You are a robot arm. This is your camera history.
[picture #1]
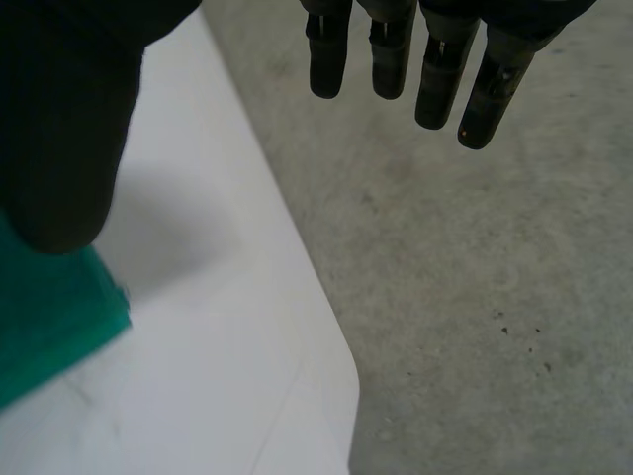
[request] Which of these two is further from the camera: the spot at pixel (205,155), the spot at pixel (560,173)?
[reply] The spot at pixel (560,173).
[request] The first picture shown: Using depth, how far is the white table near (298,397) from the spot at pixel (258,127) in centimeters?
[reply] Approximately 34.6 centimetres.
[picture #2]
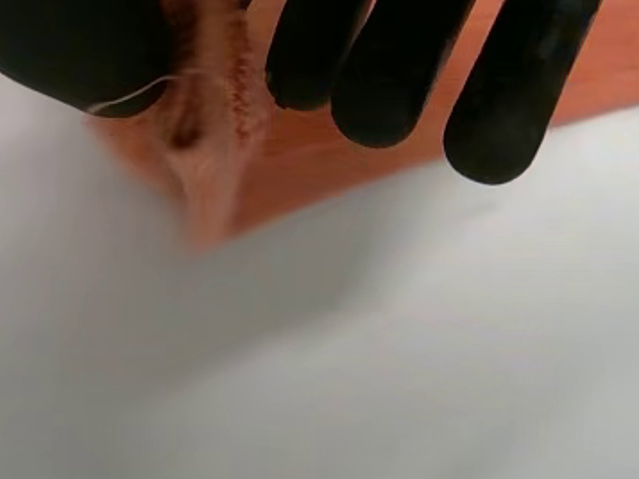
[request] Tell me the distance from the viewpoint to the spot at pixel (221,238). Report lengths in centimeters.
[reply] Approximately 20.2 centimetres.
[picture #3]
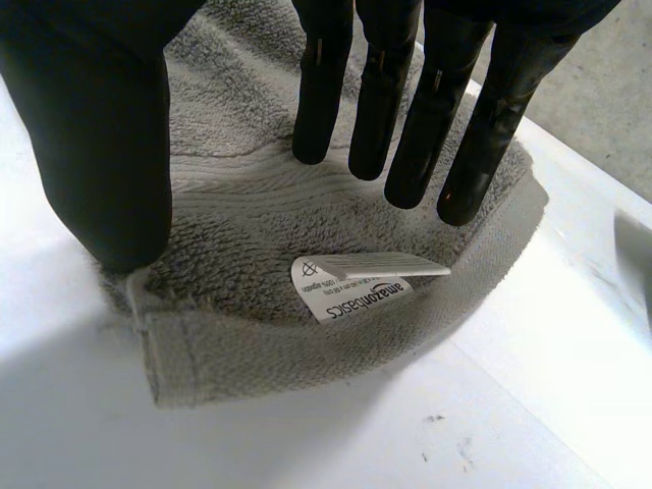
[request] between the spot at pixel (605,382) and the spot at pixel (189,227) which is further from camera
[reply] The spot at pixel (605,382).
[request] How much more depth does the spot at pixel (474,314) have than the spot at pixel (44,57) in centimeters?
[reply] Approximately 10.6 centimetres.
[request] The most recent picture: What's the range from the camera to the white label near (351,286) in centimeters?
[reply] Approximately 13.0 centimetres.
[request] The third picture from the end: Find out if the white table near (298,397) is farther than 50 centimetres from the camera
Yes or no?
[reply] No.
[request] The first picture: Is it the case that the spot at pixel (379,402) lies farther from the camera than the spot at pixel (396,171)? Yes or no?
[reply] Yes.
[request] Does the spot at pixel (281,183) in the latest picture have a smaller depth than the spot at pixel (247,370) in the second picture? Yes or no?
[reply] Yes.
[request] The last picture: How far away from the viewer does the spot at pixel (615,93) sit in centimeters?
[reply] Approximately 51.8 centimetres.
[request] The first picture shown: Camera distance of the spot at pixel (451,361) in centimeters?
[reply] Approximately 53.8 centimetres.
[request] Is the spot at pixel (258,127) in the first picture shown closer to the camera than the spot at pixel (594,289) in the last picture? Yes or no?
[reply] No.
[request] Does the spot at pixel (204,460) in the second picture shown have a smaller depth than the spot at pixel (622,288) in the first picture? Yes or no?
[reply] Yes.
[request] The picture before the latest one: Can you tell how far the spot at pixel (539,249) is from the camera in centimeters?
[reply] Approximately 24.8 centimetres.
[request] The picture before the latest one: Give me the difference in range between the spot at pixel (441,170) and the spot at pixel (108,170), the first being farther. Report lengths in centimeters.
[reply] Approximately 4.6 centimetres.
